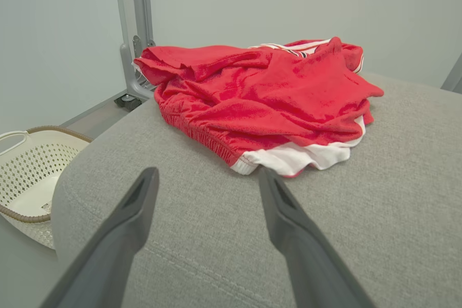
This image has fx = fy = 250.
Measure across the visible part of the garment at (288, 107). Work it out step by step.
True span ≈ 23.5 cm
Endpoints: (162, 114), (368, 104)
Span in the image = √((368 - 162)² + (114 - 104)²) = 206 px
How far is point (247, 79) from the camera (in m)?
0.297
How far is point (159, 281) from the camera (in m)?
0.208
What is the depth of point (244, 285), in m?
0.186
